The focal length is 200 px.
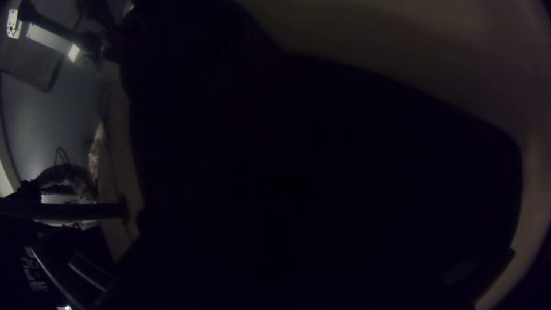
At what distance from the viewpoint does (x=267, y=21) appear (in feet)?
0.471

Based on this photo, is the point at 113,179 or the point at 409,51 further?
the point at 113,179

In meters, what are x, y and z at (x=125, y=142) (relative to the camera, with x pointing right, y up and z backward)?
(-0.255, -0.019, -0.263)

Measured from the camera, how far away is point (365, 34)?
105 mm

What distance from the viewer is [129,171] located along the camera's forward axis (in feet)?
0.695

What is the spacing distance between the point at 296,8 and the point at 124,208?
38.1 centimetres

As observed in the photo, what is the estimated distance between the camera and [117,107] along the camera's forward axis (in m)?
0.307

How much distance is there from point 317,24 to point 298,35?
16 mm

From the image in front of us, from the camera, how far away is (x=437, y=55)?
0.082 metres

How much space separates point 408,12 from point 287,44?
91 millimetres

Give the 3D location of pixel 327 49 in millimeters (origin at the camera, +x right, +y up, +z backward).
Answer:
(33, 53, -117)

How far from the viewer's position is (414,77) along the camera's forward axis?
9.0cm

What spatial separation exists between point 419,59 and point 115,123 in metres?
0.474

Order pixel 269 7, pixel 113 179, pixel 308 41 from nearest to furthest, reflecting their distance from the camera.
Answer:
pixel 308 41
pixel 269 7
pixel 113 179

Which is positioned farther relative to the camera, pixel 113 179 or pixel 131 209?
pixel 113 179

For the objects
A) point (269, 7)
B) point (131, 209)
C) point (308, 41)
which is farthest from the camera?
point (131, 209)

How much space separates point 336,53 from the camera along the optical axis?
0.373 feet

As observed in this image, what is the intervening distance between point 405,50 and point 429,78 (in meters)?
0.023

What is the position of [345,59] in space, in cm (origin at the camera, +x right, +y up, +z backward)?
(4.3, 4.5, -11.1)

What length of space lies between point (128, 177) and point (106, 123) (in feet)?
0.793

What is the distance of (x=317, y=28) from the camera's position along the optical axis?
12.2cm

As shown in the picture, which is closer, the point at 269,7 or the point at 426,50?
the point at 426,50

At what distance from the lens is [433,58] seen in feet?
0.274
